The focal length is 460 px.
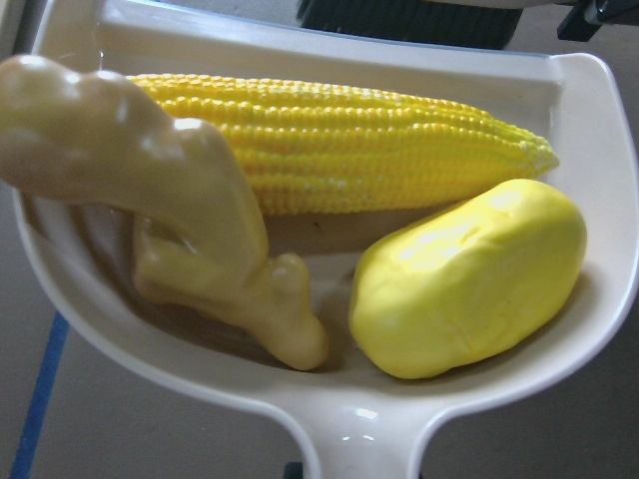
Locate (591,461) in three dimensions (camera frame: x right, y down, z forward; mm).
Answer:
(158, 128, 269)

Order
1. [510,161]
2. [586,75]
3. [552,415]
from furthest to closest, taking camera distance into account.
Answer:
[552,415] > [586,75] > [510,161]

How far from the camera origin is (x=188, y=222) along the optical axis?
12.9cm

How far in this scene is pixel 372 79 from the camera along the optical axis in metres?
0.216

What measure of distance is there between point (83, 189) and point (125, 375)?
186 mm

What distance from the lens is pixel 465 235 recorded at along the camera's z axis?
148 millimetres

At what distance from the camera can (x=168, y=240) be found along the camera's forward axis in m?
0.134

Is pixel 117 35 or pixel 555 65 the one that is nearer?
pixel 117 35

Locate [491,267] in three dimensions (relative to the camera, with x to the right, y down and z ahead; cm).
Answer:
(5.4, 0.8, 14.5)

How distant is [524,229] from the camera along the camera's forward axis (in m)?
0.149

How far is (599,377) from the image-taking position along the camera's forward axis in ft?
0.931

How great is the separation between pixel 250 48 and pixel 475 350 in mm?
155

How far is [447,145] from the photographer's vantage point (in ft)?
0.559

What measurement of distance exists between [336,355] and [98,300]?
0.275 feet

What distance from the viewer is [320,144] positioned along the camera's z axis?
158 millimetres

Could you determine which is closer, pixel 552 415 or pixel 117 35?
pixel 117 35

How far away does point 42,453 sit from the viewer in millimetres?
257

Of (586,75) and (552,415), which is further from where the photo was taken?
(552,415)

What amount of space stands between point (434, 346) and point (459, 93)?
133mm

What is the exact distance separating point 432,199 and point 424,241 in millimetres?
33

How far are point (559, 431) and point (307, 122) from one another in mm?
240

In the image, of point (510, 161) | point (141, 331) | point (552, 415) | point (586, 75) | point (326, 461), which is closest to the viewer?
point (326, 461)

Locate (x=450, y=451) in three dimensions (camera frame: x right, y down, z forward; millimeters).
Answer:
(75, 120, 267)
